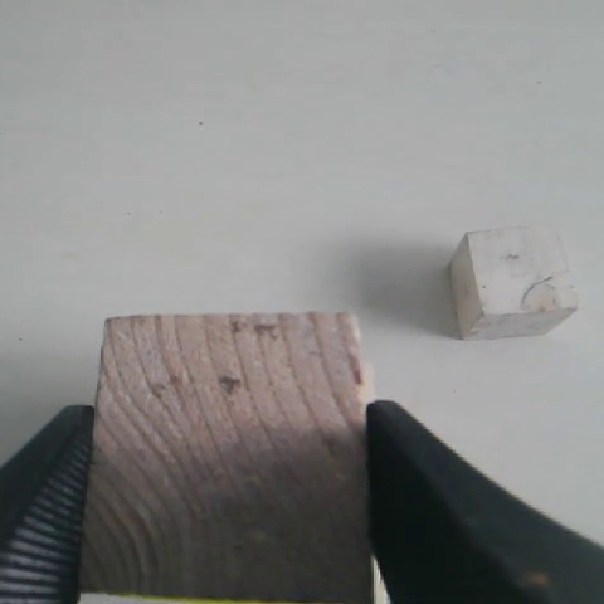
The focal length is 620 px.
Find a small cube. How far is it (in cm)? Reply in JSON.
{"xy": [510, 277], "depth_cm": 27.0}
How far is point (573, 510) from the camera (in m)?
0.270
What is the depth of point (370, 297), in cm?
31.7
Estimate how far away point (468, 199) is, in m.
0.330
